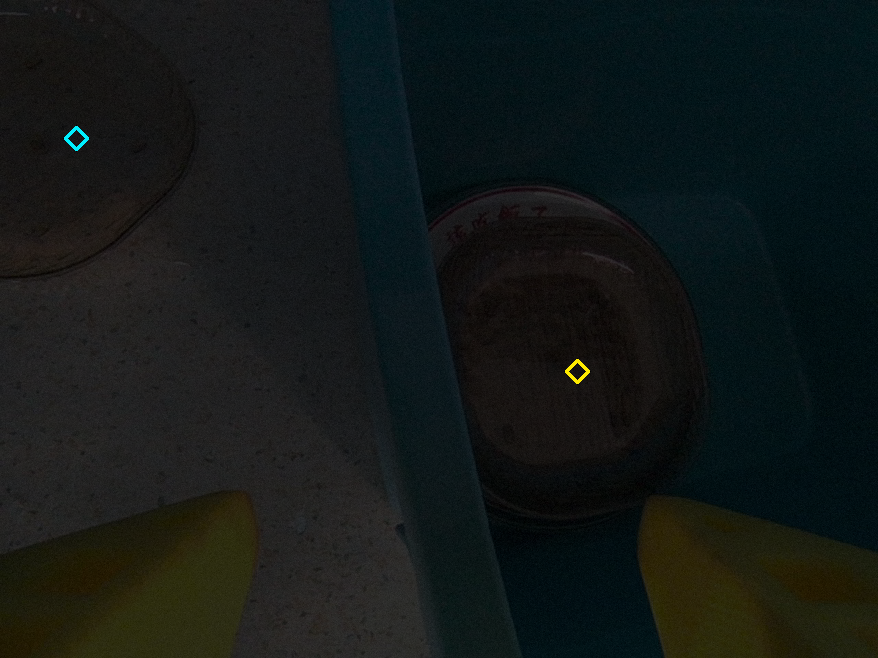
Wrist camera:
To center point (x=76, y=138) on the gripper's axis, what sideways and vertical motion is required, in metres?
Shift it 0.189 m left and 0.037 m up.
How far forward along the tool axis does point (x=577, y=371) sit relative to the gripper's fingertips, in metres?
Still 0.165 m.
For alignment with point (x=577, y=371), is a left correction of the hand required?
No
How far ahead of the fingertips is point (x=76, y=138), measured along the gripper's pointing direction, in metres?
It's 0.212 m.
